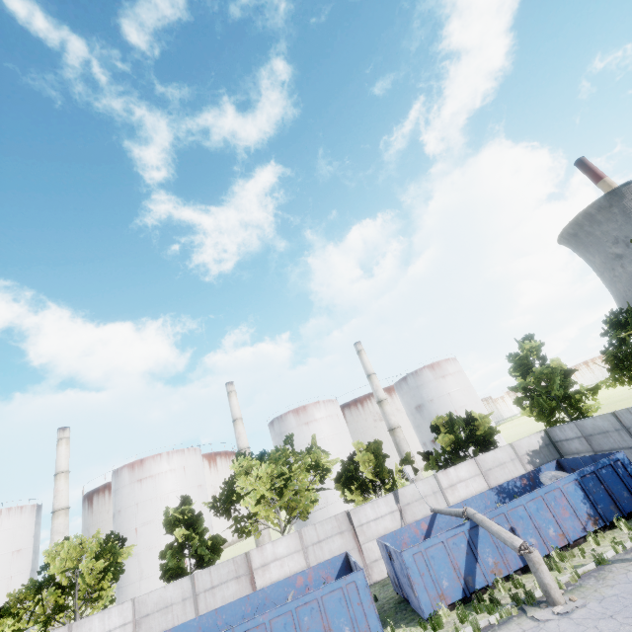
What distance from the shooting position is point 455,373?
183 feet

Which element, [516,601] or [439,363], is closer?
[516,601]

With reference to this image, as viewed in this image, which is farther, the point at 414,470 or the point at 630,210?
the point at 630,210

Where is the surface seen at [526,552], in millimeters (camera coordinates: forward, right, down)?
(10531, 7026, 7882)

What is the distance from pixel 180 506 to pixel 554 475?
24224 mm

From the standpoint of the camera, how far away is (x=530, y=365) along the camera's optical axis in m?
23.7

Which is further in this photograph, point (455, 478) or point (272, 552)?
point (455, 478)

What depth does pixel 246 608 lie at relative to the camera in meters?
14.8

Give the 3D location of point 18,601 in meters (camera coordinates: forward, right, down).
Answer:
(17.31, -16.31, 15.66)

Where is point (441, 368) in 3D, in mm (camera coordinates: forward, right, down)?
(55844, 22250, 9336)

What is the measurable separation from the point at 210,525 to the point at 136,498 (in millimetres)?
11790

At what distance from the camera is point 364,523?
18797mm

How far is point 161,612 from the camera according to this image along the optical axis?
54.0ft

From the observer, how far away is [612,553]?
1144cm

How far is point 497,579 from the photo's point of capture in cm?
1228

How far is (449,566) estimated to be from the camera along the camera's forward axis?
12.4 meters

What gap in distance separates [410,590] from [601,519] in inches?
346

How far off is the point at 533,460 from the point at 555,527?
9.22 metres

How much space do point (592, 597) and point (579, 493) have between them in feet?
17.6

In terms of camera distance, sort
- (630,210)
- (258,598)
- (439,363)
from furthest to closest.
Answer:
(630,210) > (439,363) > (258,598)

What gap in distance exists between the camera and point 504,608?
10.4 meters

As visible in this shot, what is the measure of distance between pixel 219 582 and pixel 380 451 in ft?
41.3

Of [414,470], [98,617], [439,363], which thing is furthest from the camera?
[439,363]
